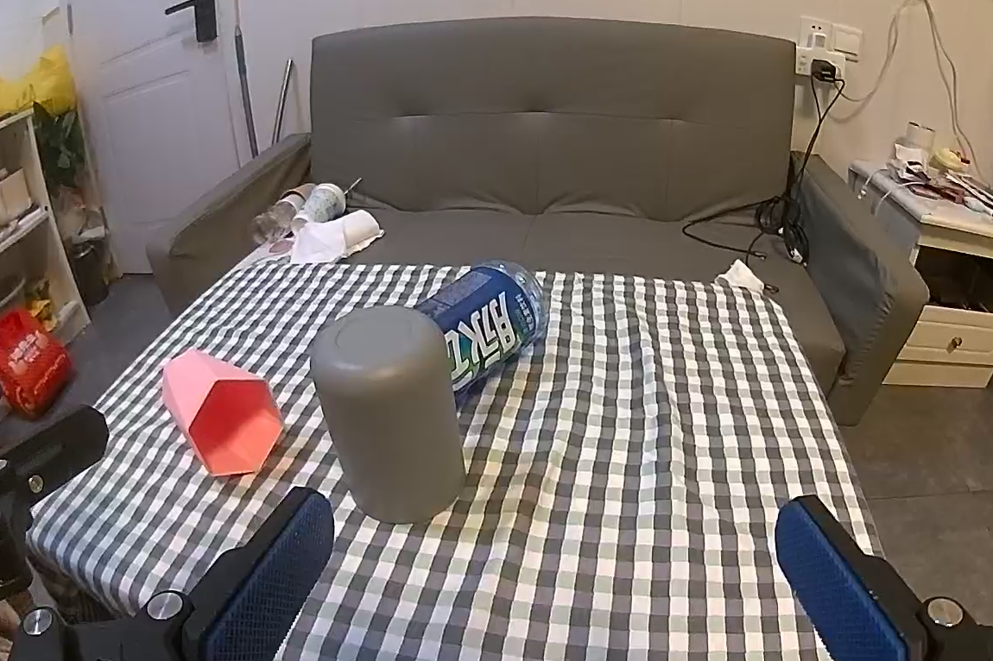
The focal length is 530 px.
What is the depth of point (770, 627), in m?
0.218
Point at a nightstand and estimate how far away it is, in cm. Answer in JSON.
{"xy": [957, 343], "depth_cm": 105.1}
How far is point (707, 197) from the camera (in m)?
1.135
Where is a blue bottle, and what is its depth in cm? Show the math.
Position in the image: (492, 311)
Edge pixels: (456, 278), (511, 359)
Apparent size = √((511 - 456)² + (359 - 278)²) = 98 px
True size ≈ 6.6 cm
Distance = focal length · true size / apparent size = 530 · 6.6 / 98 = 35.7 cm
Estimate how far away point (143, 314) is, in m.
1.394
